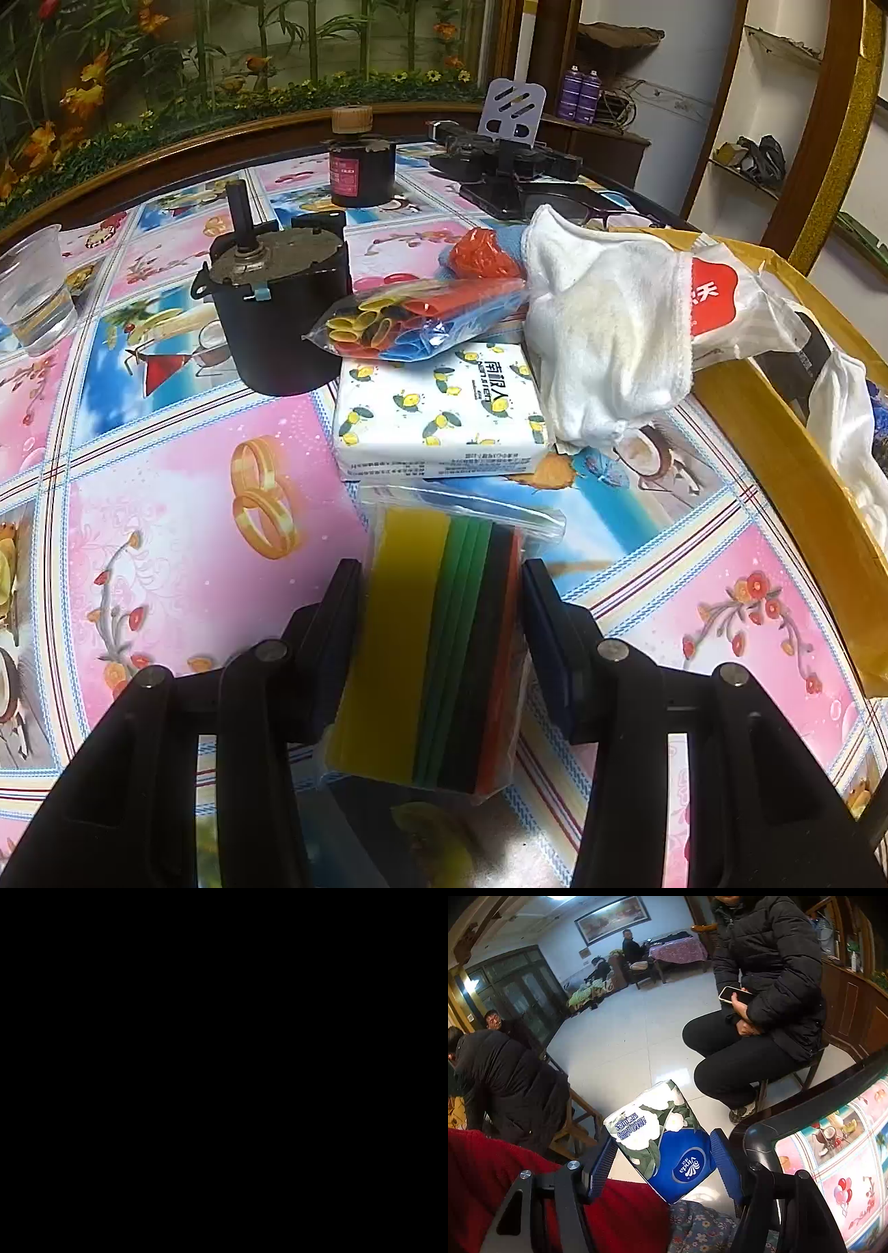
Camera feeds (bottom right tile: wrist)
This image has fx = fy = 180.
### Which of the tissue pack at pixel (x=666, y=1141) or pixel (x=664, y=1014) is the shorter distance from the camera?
the tissue pack at pixel (x=666, y=1141)

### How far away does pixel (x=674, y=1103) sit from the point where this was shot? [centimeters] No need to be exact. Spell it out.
twelve centimetres

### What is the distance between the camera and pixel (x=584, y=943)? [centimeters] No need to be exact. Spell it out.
three hundred fourteen centimetres

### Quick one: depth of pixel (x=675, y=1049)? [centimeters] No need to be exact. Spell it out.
one hundred sixty centimetres

